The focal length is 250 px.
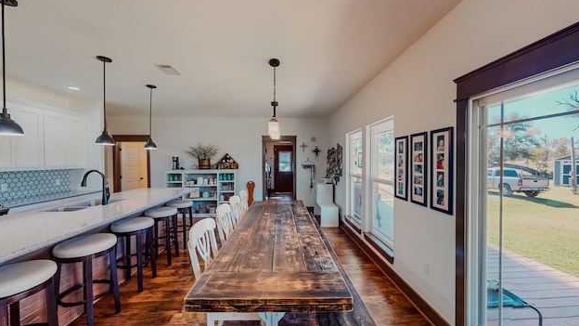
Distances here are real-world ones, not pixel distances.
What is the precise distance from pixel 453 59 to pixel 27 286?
3.19m

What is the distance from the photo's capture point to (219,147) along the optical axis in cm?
636

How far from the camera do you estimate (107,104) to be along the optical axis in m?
4.90

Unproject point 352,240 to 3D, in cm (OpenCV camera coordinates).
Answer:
(110, 136, 430)

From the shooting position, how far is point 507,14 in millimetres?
1400

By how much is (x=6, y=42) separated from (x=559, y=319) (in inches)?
186

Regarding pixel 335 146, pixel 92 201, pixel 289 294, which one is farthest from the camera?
pixel 335 146

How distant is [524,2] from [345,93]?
2.84 metres

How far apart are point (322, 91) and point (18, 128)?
11.5 ft

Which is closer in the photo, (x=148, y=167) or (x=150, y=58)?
(x=150, y=58)

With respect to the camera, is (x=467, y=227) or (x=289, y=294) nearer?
(x=289, y=294)

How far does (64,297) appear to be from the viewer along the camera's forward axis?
7.10ft

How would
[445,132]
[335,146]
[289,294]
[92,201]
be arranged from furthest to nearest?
[335,146] > [92,201] > [445,132] > [289,294]

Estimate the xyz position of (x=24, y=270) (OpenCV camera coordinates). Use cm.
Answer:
(-164, 67, 153)

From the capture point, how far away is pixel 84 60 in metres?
2.80

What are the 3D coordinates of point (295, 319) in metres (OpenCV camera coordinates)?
(0.05, 1.37, 2.15)

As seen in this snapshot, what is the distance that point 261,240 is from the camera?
201 centimetres

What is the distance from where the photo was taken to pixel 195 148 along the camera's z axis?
6300mm

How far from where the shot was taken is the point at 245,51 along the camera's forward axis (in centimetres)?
253

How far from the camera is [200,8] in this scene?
5.99 feet

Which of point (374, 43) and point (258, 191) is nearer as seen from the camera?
point (374, 43)

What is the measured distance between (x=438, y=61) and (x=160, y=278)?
373cm

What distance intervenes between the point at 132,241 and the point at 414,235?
3490 mm
